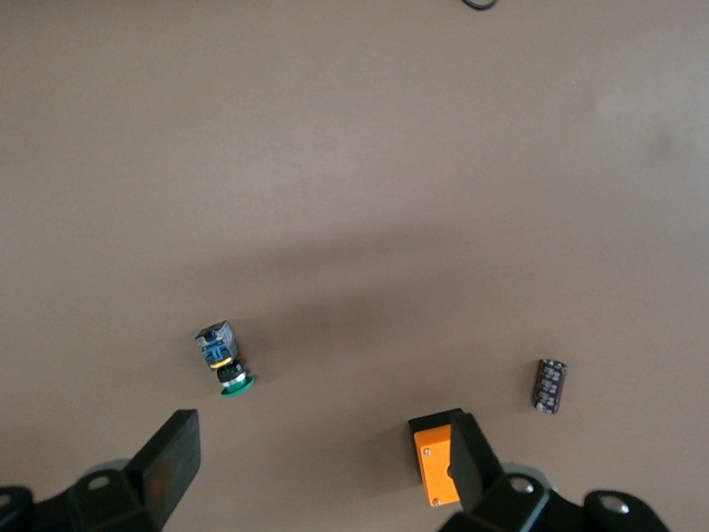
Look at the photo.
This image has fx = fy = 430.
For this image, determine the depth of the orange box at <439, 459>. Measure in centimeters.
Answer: 48.6 cm
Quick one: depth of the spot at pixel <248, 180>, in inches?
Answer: 18.6 in
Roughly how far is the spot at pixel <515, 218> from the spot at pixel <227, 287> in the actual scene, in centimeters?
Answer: 34.8 cm
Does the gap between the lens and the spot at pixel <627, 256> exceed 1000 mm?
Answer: No
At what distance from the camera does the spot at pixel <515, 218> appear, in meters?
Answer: 0.513 m
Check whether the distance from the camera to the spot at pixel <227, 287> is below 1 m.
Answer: Yes
